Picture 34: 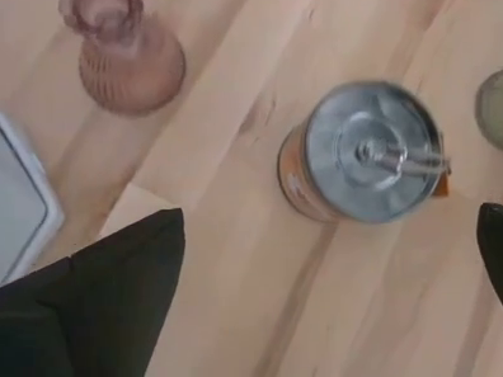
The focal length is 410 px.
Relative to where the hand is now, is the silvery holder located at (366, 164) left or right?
Right
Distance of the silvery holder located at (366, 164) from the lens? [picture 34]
21.4 cm
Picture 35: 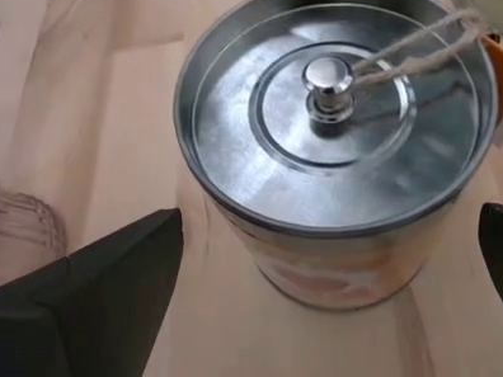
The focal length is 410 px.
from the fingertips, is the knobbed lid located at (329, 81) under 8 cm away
Yes
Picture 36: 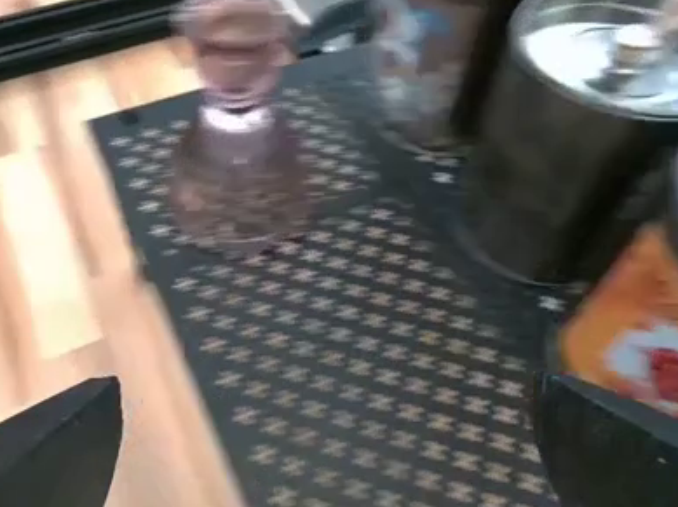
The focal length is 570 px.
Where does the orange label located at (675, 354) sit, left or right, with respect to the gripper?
Right
